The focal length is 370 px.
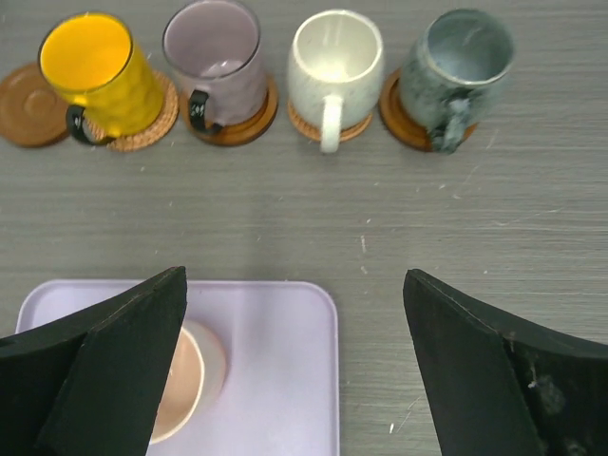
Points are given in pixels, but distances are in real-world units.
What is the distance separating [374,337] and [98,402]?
29.9cm

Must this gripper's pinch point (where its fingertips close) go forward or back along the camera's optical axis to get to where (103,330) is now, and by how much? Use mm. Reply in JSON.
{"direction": "back", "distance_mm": 62}

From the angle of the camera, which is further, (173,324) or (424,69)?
(424,69)

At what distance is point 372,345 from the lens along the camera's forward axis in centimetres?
35.2

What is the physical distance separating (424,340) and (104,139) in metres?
0.38

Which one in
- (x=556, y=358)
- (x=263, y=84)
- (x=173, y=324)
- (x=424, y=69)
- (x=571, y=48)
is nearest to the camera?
(x=556, y=358)

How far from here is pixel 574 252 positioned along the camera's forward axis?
1.202ft

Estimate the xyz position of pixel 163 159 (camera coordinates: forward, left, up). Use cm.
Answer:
(40.9, 14.9, 8.1)

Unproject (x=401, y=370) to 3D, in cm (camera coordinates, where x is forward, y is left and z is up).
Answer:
(34.5, -9.5, -12.8)

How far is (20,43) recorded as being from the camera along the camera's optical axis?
456 millimetres

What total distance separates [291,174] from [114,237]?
0.20 m

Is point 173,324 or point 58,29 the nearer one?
point 173,324

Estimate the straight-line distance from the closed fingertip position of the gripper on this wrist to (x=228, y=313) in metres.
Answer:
0.23

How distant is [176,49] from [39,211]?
228mm

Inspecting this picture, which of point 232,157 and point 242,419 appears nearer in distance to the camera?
point 242,419

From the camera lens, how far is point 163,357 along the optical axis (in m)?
0.13

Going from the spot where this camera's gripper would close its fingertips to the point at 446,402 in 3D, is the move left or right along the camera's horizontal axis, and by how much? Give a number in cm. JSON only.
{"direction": "right", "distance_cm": 4.5}

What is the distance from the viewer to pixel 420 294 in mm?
128

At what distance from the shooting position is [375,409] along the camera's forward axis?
33.7 centimetres

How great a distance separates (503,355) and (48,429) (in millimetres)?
91

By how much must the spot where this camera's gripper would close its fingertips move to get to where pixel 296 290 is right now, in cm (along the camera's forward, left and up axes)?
(21.4, 0.0, -3.8)

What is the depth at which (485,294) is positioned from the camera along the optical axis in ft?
1.18

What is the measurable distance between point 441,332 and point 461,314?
0.053 feet

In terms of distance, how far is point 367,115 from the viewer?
0.37 meters

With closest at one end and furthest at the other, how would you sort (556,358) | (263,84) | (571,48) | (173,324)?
1. (556,358)
2. (173,324)
3. (263,84)
4. (571,48)

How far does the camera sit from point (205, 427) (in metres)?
0.34

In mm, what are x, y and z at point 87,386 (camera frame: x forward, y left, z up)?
(81, 46, -34)
